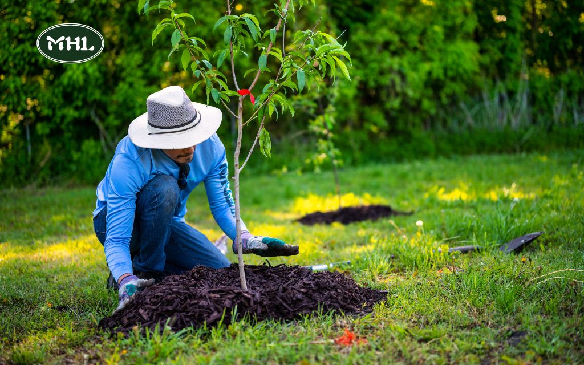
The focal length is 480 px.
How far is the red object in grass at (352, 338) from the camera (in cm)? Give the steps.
Opposite edges: (344, 330), (367, 342)
Real size ≈ 12.7 cm
Apparent size = sqrt((367 - 344)^2 + (342 - 330)^2) = 26 px
Distance from the camera = focal length * real size / apparent size = 480 * 12.7 / 26 = 234.5 cm
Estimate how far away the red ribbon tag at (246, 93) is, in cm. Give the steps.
Opposite edges: (237, 90), (254, 103)
Real size ≈ 11.1 cm
Apparent size = sqrt((254 - 237)^2 + (103 - 90)^2) = 21 px
Distance from the camera = focal length * real size / apparent size = 480 * 11.1 / 21 = 253.7 cm
